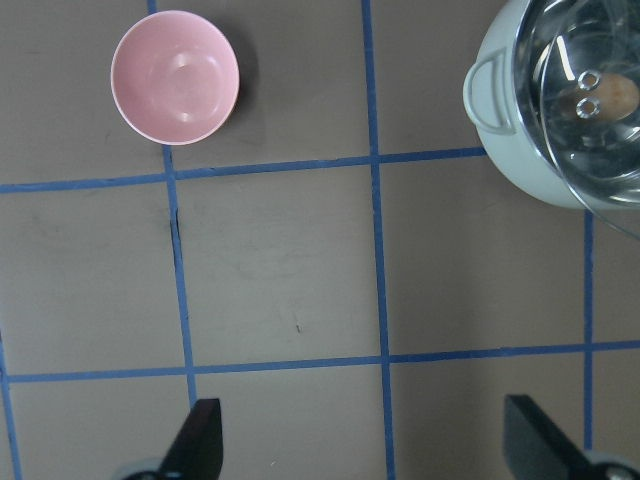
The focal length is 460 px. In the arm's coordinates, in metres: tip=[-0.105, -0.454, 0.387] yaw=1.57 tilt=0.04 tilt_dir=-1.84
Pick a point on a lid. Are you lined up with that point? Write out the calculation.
Lid: at (590, 92)
Spot straight below the gripper: (347, 259)
Gap right in the image ≈ 0.240 m
Gap up in the image ≈ 0.173 m
Image right, in the arm's axes = (cos(yaw), sin(yaw)) = (cos(1.57), sin(1.57)) = (0.001, 1.000)
Image up, in the arm's axes = (-sin(yaw), cos(yaw)) = (-1.000, 0.001)
Move = gap right × image right + gap up × image up = 0.240 × (0.001, 1.000) + 0.173 × (-1.000, 0.001) = (-0.173, 0.240) m
Target = tip + move = (-0.105, -0.454) + (-0.173, 0.240) = (-0.278, -0.214) m
Distance to move = √((-0.173)² + 0.240²) = 0.296 m
Lined up (within 0.02 m)? 0.296 ≥ 0.02, so no
